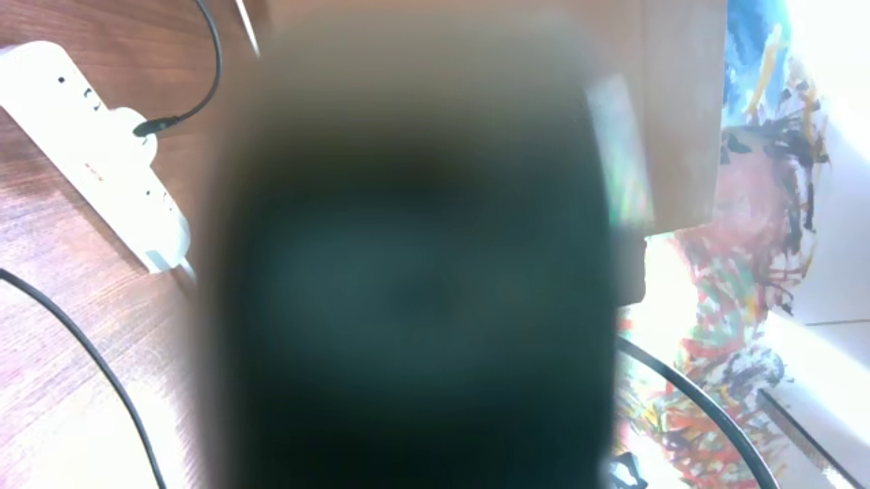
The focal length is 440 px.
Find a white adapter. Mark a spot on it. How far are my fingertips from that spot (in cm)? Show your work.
Where the fingertips would meet: pixel (431, 401), depth ~ 9.5 cm
White adapter: pixel (79, 131), depth ~ 33.6 cm
Forward = object depth - fingertip depth = 33.6 - 9.5 = 24.1 cm
Right of the fingertips ~ -27.3 cm
Down from the fingertips ~ -12.2 cm
Total distance = sqrt(forward**2 + right**2 + down**2) = sqrt(24.1**2 + (-27.3)**2 + (-12.2)**2) = 38.4 cm
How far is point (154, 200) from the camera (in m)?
0.407
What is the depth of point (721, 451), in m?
2.920
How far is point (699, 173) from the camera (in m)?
0.837
